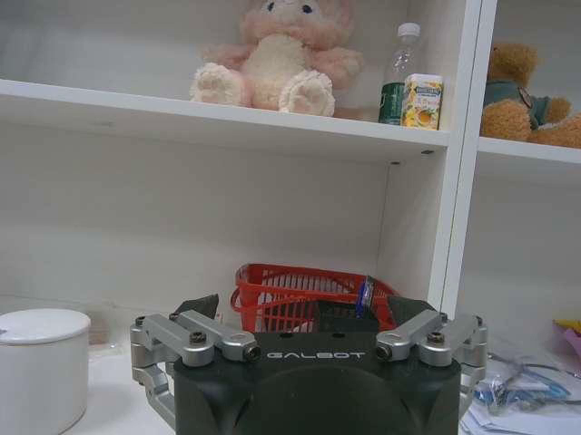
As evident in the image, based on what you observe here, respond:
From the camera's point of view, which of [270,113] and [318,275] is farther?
[318,275]

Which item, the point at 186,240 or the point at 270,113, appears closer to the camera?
the point at 270,113

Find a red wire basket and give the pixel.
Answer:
(300, 292)

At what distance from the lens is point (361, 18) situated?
0.662 m

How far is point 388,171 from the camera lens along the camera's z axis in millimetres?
675

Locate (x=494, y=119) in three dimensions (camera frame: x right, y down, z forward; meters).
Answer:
(0.269, -0.132, 0.457)

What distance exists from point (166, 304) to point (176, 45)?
49.0 cm

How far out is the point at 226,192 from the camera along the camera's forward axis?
0.672 m

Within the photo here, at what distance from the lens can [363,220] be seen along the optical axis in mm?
683

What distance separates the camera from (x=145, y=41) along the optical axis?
0.653m

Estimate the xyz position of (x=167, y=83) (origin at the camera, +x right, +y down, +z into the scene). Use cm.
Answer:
(-22.2, -25.5, 65.8)

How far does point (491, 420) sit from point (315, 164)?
1.532ft

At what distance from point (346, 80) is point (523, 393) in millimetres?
495

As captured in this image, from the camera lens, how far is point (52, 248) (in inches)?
26.35

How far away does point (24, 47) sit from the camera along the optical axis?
65.0 cm

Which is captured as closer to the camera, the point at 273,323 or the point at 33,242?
the point at 273,323

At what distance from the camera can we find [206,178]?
66.9 cm

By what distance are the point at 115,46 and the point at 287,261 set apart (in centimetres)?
51.4
